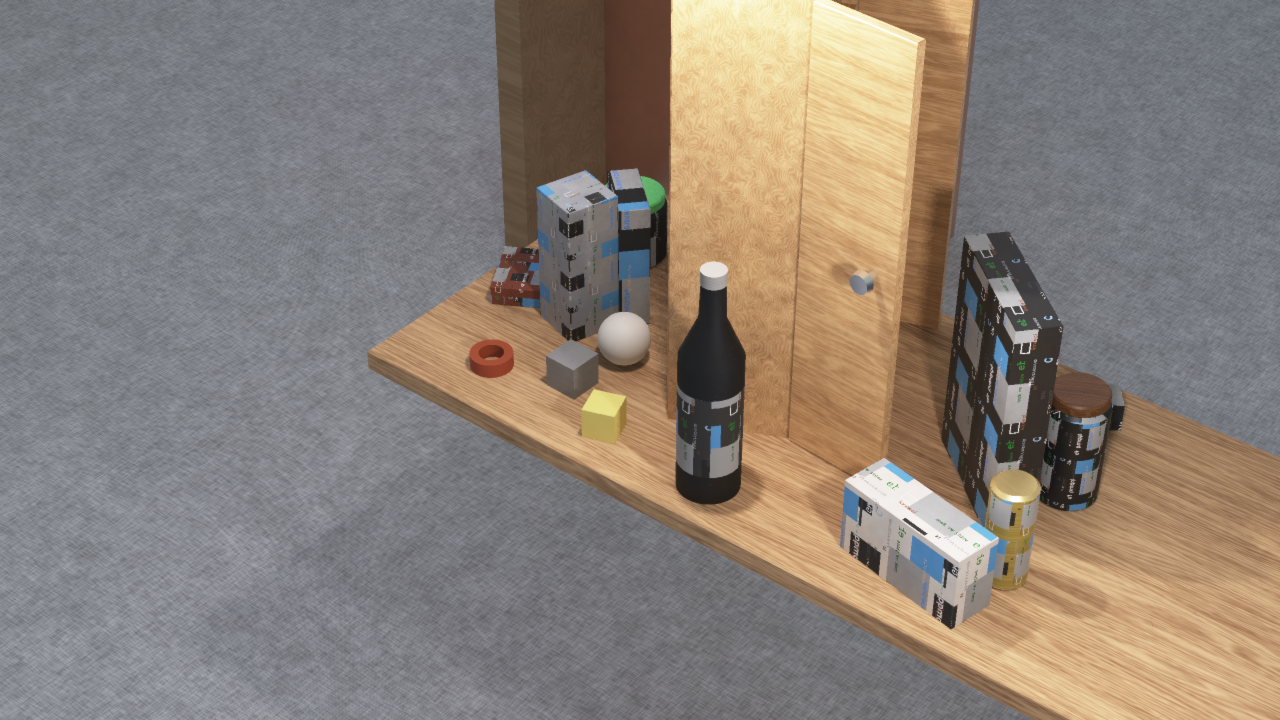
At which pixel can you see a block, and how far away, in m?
(604, 416), 2.483 m

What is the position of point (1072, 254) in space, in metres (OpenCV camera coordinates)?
(0.851, -0.207, 4.141)

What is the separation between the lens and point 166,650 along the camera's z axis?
3264mm

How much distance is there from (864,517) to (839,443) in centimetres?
16.5

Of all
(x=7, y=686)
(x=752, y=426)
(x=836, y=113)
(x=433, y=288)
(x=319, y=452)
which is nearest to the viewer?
(x=836, y=113)

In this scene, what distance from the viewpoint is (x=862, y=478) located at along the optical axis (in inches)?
90.56

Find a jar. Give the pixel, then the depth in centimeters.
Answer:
[1076, 441], 233.8 centimeters

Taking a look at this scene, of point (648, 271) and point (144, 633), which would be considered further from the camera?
point (144, 633)

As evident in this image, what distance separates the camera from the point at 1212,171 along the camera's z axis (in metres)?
4.388

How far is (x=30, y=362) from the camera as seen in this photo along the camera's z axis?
3.856m

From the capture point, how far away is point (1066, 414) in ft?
7.638

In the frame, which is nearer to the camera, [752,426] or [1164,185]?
[752,426]

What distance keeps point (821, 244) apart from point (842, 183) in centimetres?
9.2

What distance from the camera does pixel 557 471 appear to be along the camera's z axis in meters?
3.610

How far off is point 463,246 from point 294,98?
2.335ft

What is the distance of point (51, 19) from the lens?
491.8 cm

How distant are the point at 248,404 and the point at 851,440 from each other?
64.20 inches

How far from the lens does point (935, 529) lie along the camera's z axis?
2.233 metres

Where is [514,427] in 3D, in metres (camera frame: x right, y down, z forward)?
(-0.151, 0.081, 2.529)
